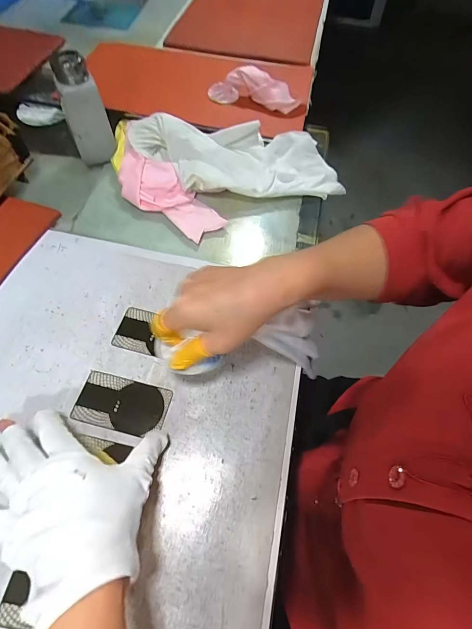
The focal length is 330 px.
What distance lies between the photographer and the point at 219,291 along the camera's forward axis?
258mm

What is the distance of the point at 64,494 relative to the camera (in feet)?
0.723

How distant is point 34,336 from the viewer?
0.350 m

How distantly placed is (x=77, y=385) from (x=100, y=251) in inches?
6.75

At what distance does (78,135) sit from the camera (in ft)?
1.510

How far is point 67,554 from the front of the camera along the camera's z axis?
0.634 ft

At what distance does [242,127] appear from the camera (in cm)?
48.3

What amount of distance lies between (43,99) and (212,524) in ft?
2.306

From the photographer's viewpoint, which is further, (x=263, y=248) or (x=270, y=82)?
(x=270, y=82)

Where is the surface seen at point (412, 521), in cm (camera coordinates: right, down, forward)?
(8.9, 10.5, 16.8)

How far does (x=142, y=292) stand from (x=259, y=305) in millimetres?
183

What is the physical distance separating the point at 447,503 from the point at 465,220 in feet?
0.668

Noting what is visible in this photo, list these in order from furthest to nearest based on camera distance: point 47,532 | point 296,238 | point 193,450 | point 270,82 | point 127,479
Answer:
point 270,82, point 296,238, point 193,450, point 127,479, point 47,532

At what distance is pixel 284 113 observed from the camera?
530 mm

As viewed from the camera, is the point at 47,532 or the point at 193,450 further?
the point at 193,450

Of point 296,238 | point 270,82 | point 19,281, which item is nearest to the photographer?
point 19,281

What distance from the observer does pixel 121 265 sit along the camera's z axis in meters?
0.403

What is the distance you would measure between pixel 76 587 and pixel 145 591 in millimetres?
93

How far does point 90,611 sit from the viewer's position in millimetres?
175

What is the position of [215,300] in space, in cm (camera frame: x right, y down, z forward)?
(-1.6, -1.1, 25.4)

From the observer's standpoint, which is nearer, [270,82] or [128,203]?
[128,203]

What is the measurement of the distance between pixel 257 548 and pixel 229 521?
0.094 feet

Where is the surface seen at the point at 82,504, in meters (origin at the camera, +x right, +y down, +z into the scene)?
(-0.098, 0.122, 0.213)
